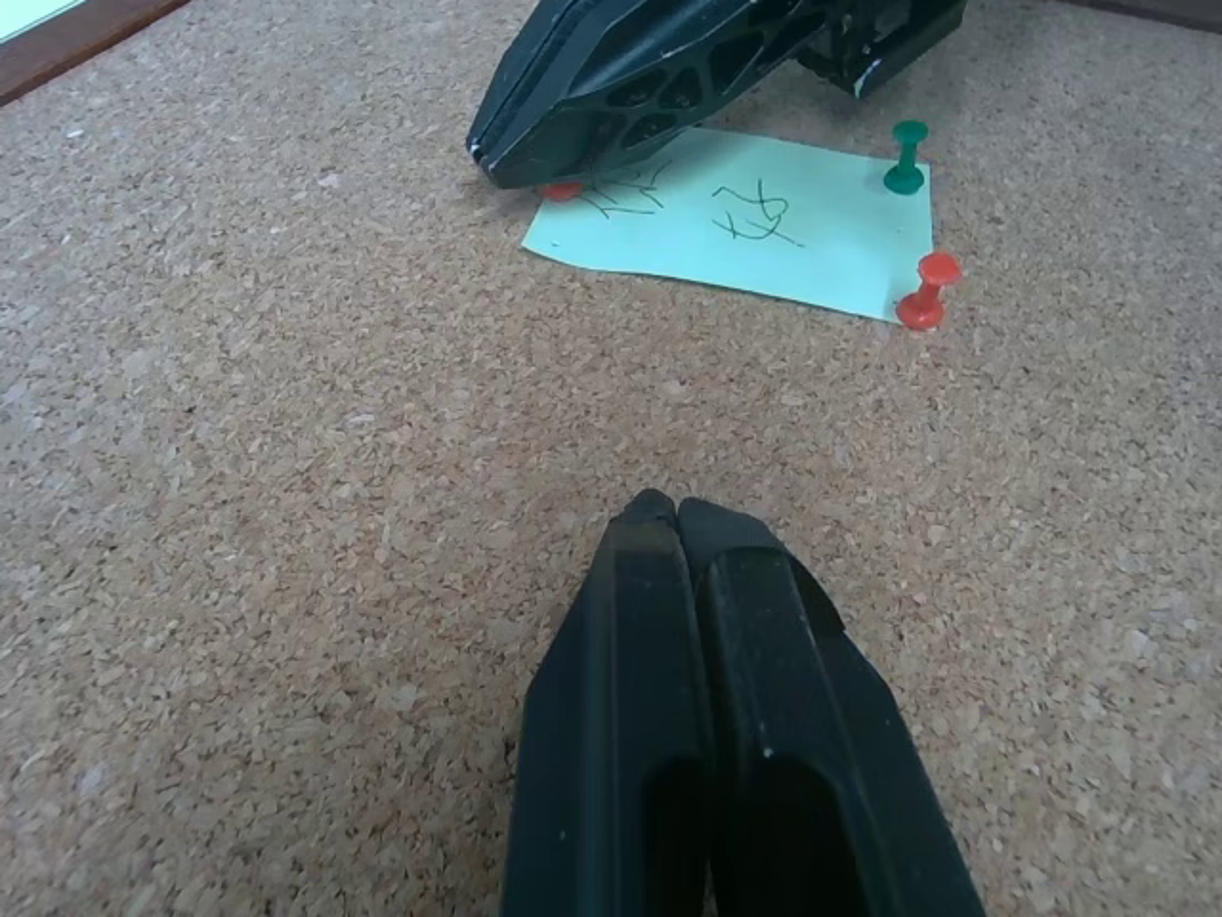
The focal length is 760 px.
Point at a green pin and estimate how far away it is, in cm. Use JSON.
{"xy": [905, 157], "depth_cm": 15.2}
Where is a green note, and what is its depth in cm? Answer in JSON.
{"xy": [764, 222], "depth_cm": 14.8}
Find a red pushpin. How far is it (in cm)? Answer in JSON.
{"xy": [560, 190], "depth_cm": 15.0}
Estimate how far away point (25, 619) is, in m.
0.097
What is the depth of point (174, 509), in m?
0.107
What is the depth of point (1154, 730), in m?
0.095
